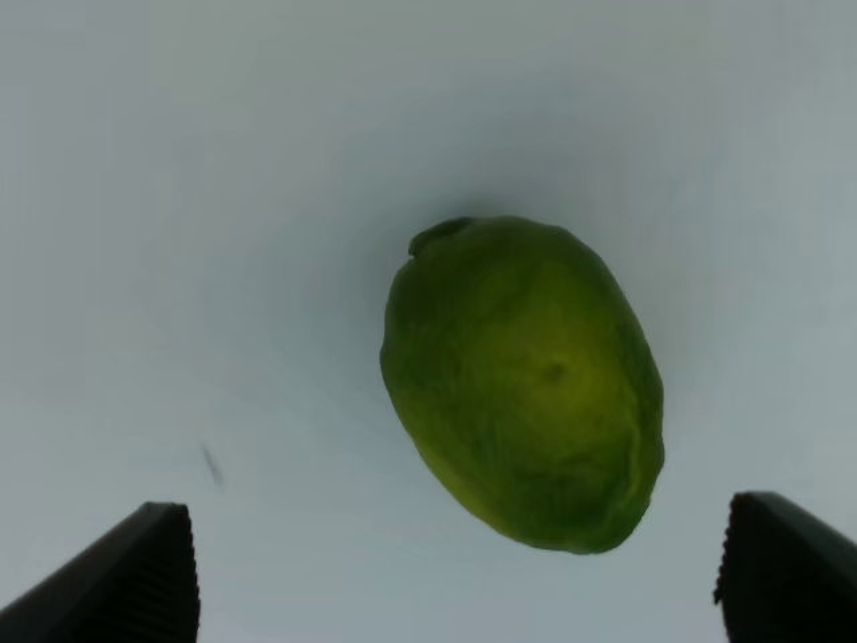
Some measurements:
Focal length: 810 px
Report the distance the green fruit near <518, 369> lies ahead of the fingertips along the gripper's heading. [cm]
~4.9 cm.
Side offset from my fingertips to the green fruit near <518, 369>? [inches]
0.6 in to the right.
